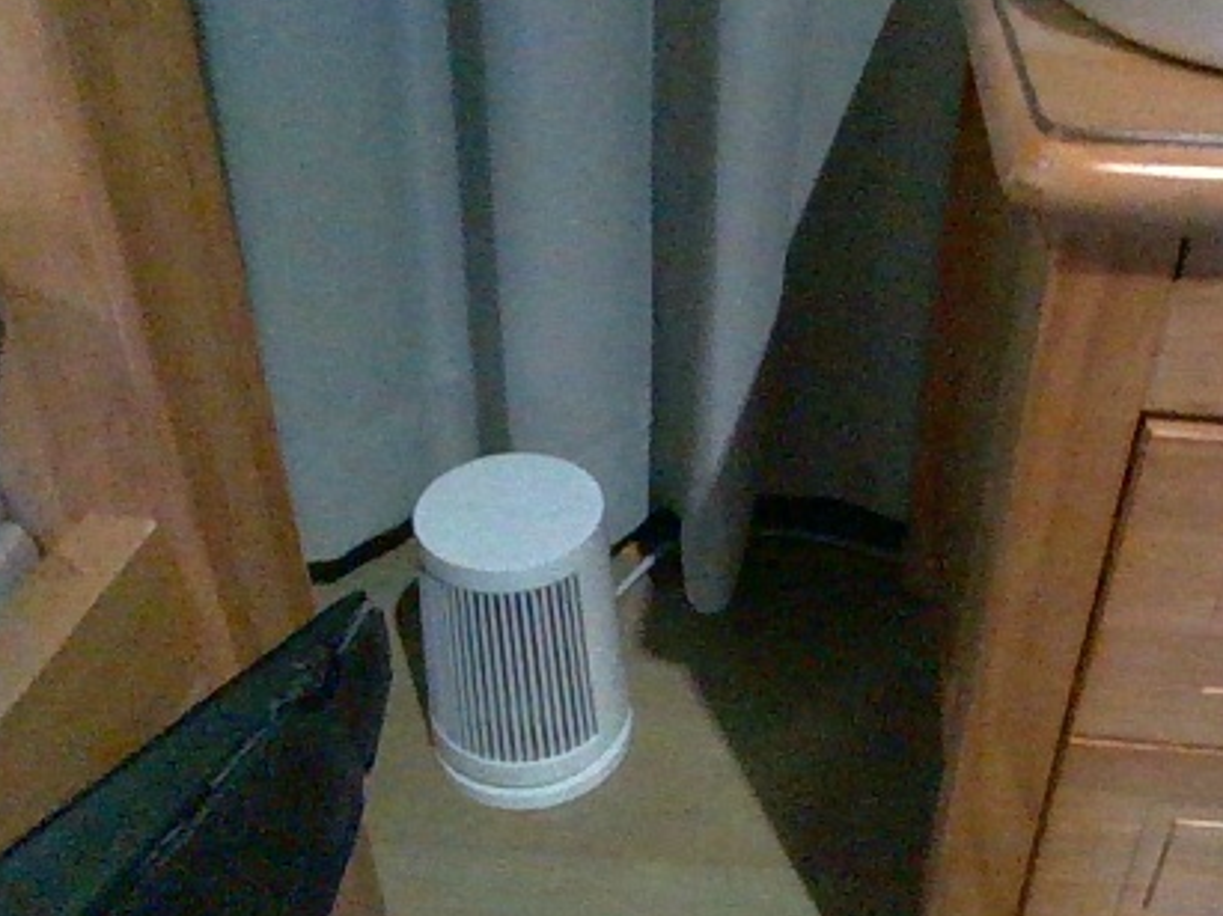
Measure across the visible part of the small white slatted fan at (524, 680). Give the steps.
Physical size ≈ 22.9 cm
Edges: (496, 457), (541, 808)
Apparent size = √((541 − 496)² + (808 − 457)²) = 354 px
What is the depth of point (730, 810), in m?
0.77
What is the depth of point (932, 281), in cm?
78.7
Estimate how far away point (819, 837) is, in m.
0.75
